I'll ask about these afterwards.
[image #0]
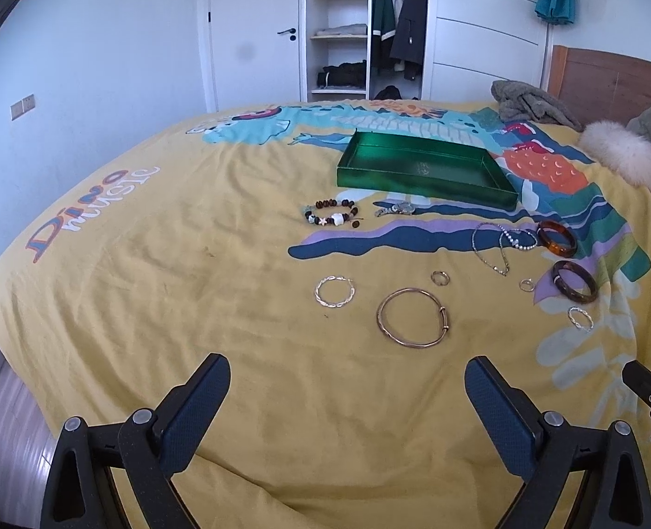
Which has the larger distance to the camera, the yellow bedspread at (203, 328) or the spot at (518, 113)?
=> the spot at (518, 113)
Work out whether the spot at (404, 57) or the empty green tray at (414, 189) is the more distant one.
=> the spot at (404, 57)
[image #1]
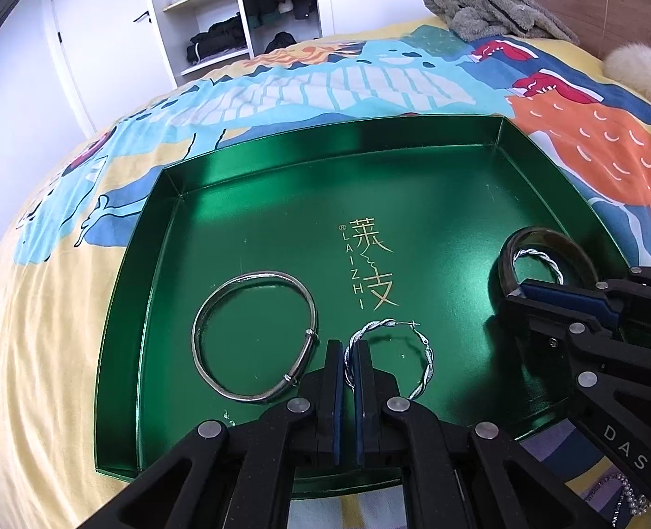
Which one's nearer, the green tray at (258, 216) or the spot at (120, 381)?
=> the spot at (120, 381)
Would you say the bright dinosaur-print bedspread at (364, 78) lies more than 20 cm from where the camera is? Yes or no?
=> yes
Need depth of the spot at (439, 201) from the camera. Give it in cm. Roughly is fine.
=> about 18 cm
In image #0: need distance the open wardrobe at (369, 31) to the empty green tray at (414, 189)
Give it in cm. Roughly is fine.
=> about 151 cm
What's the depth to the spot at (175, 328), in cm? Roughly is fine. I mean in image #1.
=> about 15 cm
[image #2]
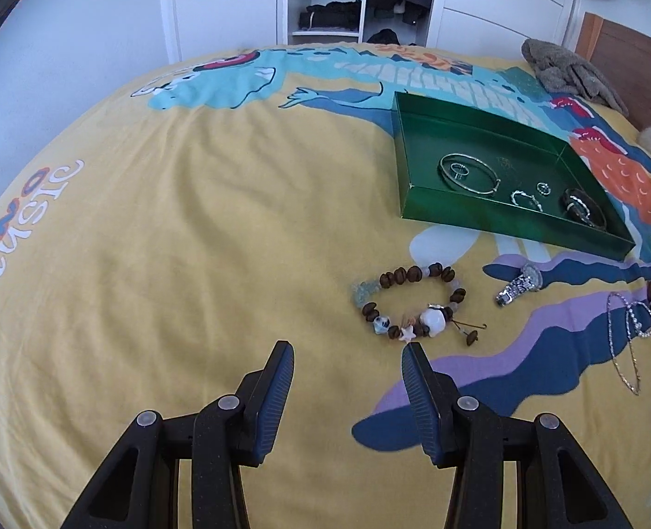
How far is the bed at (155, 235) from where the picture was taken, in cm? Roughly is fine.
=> about 21 cm
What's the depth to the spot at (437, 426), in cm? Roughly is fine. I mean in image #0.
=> about 18 cm
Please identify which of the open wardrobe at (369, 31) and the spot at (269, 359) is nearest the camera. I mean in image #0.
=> the spot at (269, 359)
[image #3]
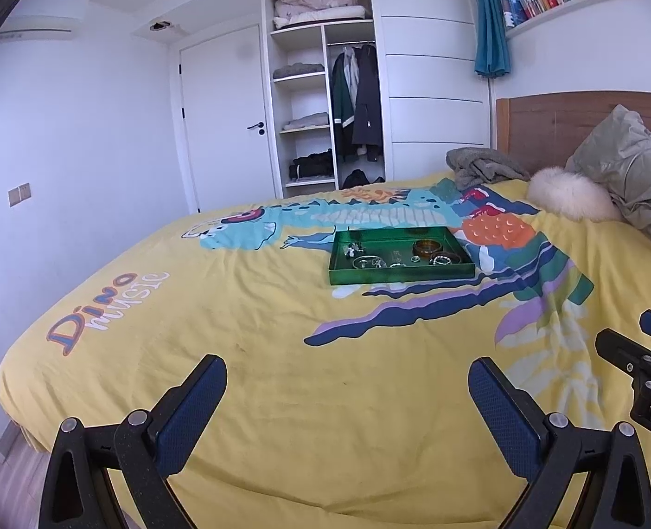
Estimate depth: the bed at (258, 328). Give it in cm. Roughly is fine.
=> about 48 cm
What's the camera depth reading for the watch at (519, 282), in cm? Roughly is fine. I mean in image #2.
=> about 18 cm
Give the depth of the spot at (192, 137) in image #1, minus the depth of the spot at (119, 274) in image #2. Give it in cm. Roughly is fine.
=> 11 cm
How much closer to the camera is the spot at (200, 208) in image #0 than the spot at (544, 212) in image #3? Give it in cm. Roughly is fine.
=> 14 cm
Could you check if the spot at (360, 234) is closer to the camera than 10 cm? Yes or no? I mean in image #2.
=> no
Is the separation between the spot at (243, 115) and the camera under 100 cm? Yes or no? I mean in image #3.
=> no
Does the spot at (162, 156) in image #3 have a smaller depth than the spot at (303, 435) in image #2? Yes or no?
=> no
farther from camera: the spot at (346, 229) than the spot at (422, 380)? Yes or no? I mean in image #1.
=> yes
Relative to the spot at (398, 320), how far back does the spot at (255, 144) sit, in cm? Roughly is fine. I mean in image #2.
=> about 12 cm
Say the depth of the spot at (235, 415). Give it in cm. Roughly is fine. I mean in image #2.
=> about 7 cm
